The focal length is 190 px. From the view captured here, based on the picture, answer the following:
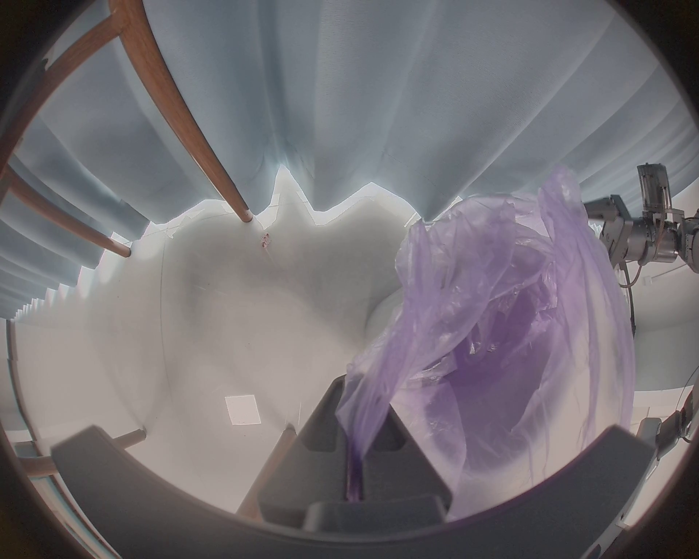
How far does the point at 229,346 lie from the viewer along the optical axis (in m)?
0.291

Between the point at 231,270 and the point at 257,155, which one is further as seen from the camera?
the point at 231,270

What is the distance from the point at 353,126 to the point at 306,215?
20.3 centimetres

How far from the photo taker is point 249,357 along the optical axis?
11.55 inches

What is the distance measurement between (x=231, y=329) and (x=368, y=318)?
0.813 feet

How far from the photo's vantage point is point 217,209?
0.335 meters

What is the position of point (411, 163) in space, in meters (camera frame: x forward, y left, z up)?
(0.292, -0.108, 0.204)

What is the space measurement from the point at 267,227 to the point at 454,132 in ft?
1.163

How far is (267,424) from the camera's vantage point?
0.883 ft

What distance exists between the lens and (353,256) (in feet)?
1.184

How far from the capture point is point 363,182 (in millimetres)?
337

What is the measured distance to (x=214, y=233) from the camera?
32.3 centimetres

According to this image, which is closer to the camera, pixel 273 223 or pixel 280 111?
pixel 280 111

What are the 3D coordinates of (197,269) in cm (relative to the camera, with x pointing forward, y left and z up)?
(30.3, 29.2, 1.9)

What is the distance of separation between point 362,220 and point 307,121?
0.225 meters

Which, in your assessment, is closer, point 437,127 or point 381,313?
point 437,127

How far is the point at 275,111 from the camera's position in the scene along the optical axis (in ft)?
0.706

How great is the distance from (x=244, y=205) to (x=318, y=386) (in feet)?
1.088

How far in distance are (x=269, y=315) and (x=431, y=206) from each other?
364 millimetres

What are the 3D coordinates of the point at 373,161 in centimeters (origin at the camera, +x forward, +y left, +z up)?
(30.1, -4.2, 20.9)

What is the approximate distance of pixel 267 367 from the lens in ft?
0.967
